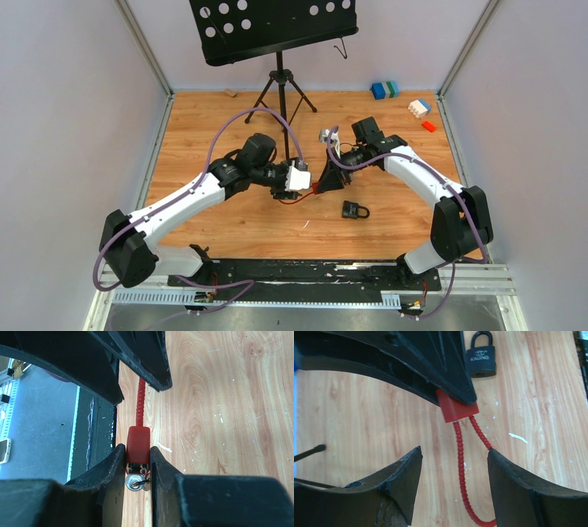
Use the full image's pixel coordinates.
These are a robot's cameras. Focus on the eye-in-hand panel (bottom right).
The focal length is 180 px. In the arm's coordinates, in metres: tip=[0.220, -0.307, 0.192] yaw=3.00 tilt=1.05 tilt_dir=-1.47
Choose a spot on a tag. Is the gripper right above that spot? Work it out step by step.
Tag: at (457, 408)
Going straight down, the gripper lands at: (493, 451)
Offset right in the image ≈ 0.004 m
Offset up in the image ≈ 0.036 m
Image right, in the arm's axes = (cos(yaw), sin(yaw)) = (cos(3.00), sin(3.00)) = (-0.990, 0.141)
Image up, in the arm's axes = (-sin(yaw), cos(yaw)) = (-0.141, -0.990)
Move = offset right × image right + offset up × image up = 0.004 × (-0.990, 0.141) + 0.036 × (-0.141, -0.990) = (-0.009, -0.035) m
Target = tip + move = (0.220, -0.307) + (-0.009, -0.035) = (0.211, -0.342) m
Distance to move = √((-0.009)² + (-0.035)²) = 0.036 m
Lined up (within 0.02 m)? 0.036 ≥ 0.02, so no
